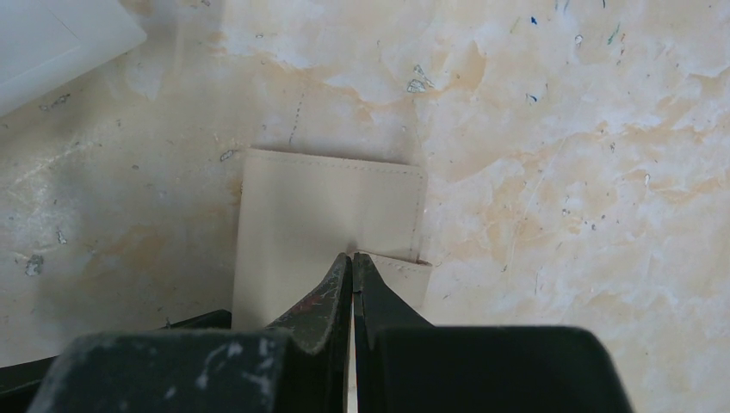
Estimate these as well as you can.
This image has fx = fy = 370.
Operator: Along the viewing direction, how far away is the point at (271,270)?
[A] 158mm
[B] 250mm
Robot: A
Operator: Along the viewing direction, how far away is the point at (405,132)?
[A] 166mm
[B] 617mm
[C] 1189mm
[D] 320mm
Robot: A
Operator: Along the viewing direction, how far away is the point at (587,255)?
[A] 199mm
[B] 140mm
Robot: A
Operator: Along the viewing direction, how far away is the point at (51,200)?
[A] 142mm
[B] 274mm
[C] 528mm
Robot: A
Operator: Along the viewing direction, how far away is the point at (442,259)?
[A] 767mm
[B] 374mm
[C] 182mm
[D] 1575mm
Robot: C
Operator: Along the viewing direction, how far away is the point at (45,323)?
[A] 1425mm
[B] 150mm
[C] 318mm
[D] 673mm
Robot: B
